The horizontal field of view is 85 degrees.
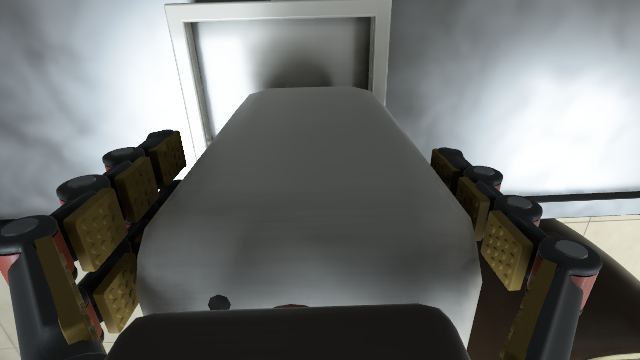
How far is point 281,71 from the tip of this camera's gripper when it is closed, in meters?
0.159

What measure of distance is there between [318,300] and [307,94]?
16.5 centimetres

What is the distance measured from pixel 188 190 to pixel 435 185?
0.083 m

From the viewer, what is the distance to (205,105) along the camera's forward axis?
0.308 m

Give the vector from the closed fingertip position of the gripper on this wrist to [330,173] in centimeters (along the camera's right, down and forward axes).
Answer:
(0.9, 0.1, -4.9)

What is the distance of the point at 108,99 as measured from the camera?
33.6 centimetres

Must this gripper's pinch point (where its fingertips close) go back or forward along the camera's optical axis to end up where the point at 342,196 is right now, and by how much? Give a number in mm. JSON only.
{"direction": "back", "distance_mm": 61}

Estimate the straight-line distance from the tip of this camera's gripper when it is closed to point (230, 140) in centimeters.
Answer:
4.0

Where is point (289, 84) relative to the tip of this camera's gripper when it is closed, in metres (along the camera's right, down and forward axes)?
(-0.022, -0.080, 0.134)

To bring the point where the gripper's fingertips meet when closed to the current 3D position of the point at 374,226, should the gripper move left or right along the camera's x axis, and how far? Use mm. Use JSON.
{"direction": "right", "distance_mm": 21}

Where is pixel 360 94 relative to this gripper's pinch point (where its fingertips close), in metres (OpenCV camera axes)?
(0.032, -0.055, 0.067)

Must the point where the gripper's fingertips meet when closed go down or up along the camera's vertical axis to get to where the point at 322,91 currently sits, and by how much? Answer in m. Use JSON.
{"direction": "up", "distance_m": 0.058}

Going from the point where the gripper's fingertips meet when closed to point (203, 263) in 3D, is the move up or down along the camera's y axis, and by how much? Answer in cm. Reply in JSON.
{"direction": "down", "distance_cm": 2.7}

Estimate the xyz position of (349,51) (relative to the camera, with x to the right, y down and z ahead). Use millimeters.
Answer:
(25, -108, 293)

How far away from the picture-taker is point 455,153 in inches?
6.34

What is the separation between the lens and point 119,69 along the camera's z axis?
324mm

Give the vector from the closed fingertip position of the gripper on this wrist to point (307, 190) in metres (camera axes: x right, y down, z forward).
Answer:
(0.001, 0.007, -0.058)

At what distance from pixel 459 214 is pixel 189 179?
3.71 inches

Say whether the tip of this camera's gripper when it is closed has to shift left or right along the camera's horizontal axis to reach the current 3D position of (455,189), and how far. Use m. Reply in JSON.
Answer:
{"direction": "right", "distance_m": 0.064}

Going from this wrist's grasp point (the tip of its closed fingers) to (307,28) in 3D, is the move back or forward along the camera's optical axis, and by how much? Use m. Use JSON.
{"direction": "forward", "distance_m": 0.114}
